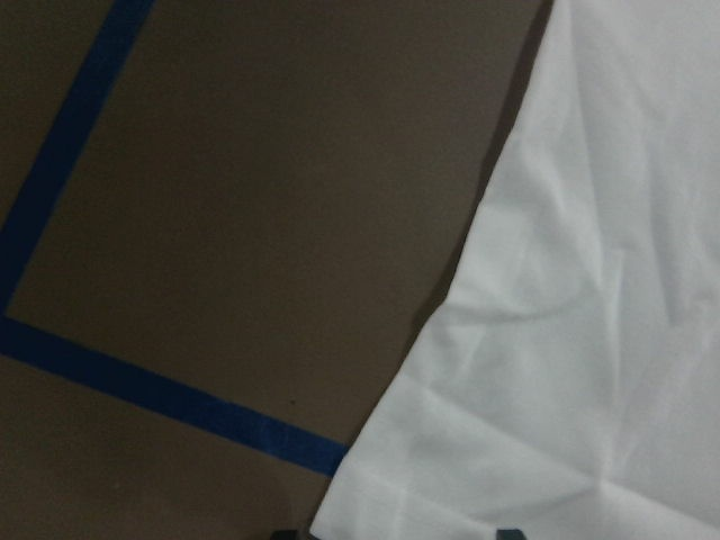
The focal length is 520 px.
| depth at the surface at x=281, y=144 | 15.5 cm |
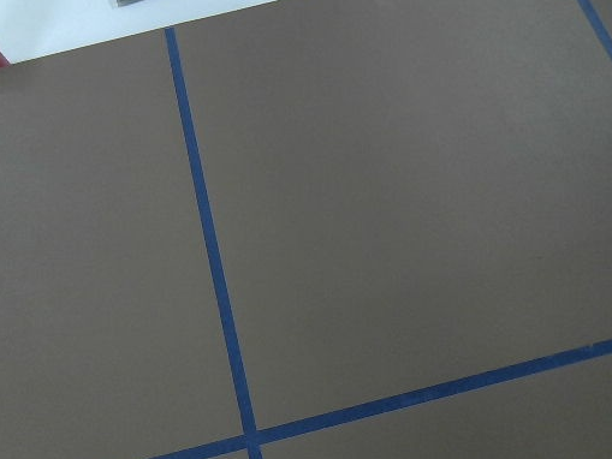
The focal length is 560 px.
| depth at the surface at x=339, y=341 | 44.0 cm |
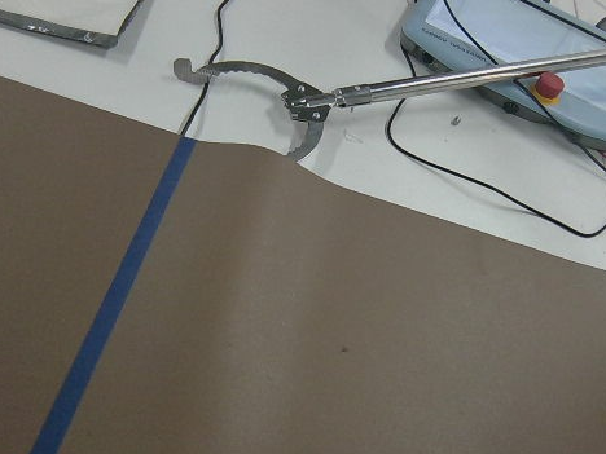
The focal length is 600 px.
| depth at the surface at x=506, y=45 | 71.3 cm |
